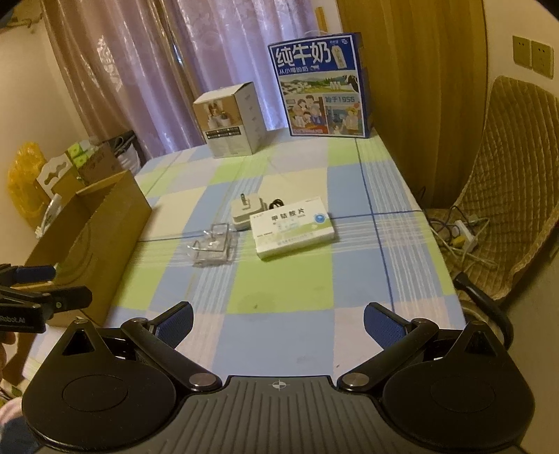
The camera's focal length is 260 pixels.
Ranking the white product carton at 231,121 and the white medicine box at 295,227 by distance from the camera, which comes out farther?
A: the white product carton B: the white medicine box
A: the white product carton
How far from the camera would you say the open cardboard box at 105,224 is?
A: 42.4 cm B: 21.3 cm
A: 42.4 cm
Estimate the distance between the camera and the surface at 64,153.
A: 122.3 cm B: 72.9 cm
A: 122.3 cm
Between the tall blue milk carton at 321,86 and the surface at 130,153, which is further from where the shot was taken?
A: the surface at 130,153 B: the tall blue milk carton at 321,86
A: the surface at 130,153
please estimate depth for the white plug adapter at 246,210
A: 19.4 cm B: 46.5 cm C: 12.5 cm D: 30.0 cm
B: 46.5 cm
